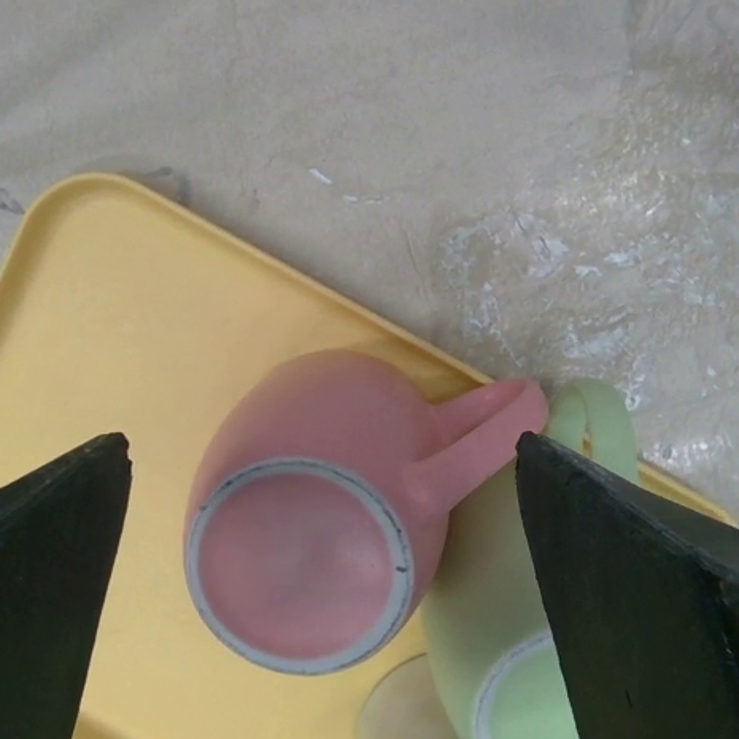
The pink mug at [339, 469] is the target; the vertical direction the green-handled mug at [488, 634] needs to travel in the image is up.
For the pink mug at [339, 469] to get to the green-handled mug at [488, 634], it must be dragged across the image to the right.
